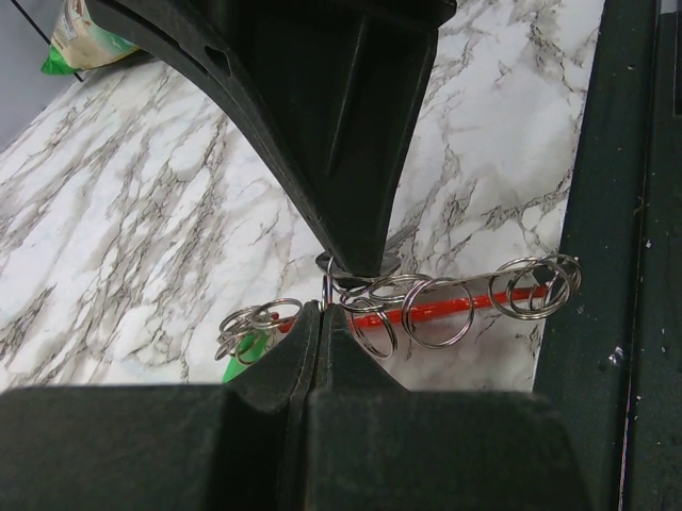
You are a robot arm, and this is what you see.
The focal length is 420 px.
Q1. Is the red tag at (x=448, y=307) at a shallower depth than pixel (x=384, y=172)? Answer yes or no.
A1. no

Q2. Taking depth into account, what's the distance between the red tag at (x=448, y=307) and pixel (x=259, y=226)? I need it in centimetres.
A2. About 16.1 cm.

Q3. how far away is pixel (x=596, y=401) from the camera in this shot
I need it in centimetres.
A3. The depth is 18.1 cm.

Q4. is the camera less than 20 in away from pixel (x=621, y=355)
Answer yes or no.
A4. yes

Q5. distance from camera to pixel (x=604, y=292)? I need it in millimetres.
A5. Depth: 206 mm.

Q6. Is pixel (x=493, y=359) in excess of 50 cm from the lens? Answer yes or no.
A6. no

